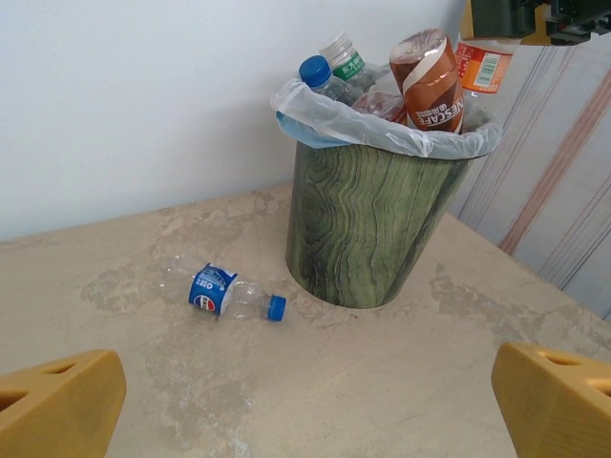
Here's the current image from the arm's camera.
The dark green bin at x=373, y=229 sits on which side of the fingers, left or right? Looks like right.
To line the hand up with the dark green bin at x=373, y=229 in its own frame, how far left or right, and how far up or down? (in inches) You'd move 3.1 in to the right and 4.5 in down.
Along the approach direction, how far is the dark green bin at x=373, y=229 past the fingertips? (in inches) Roughly 12.0 in ahead of the tips.
